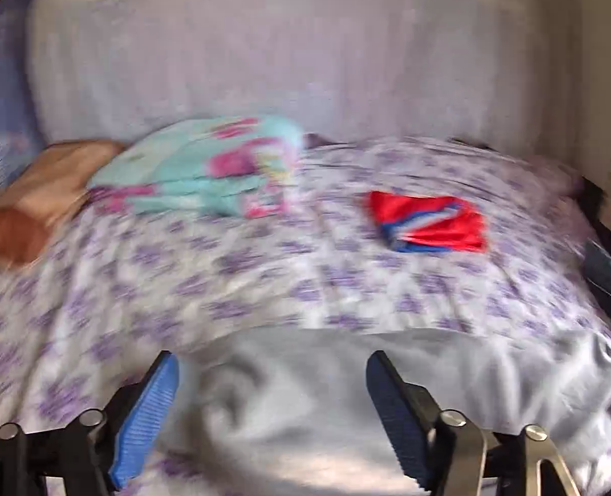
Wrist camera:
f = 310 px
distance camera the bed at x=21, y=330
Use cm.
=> 28.0
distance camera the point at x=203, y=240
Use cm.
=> 49.7
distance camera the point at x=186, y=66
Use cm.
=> 75.0
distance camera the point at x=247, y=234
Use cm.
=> 52.0
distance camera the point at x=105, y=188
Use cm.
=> 56.7
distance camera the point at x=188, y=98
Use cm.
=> 81.4
